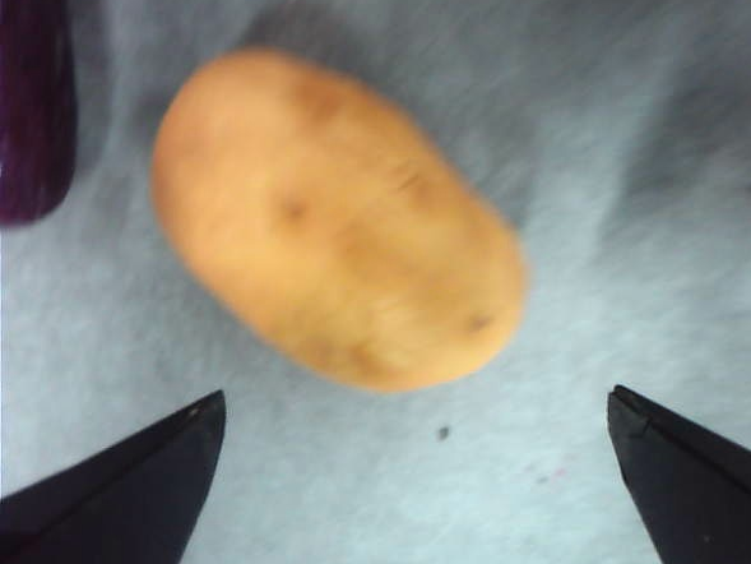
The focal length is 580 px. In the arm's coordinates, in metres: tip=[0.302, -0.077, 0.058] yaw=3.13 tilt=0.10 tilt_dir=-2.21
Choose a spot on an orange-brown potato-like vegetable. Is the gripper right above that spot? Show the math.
Orange-brown potato-like vegetable: pixel (338, 218)
Spot straight below the gripper: (415, 393)
Gap right in the picture ≈ -0.017 m
Gap up in the picture ≈ 0.044 m
Picture right, in the arm's axes = (cos(yaw), sin(yaw)) = (cos(3.13), sin(3.13)) = (-1.000, 0.012)
Picture up, in the arm's axes = (-sin(yaw), cos(yaw)) = (-0.012, -1.000)
Move = gap right × picture right + gap up × picture up = -0.017 × (-1.000, 0.012) + 0.044 × (-0.012, -1.000) = (0.016, -0.044) m
Goal = tip + move = (0.302, -0.077) + (0.016, -0.044) = (0.318, -0.121) m
Length of the move = √(0.016² + (-0.044)²) = 0.047 m
Lined up (within 0.02 m)? 0.047 ≥ 0.02, so no
